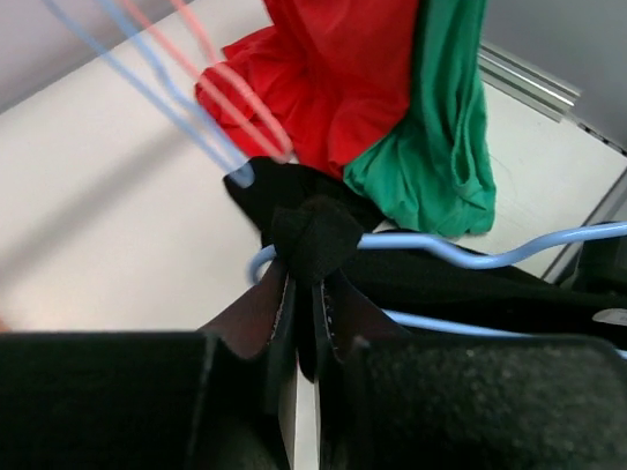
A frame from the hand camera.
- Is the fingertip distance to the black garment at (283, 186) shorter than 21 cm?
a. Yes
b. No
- b
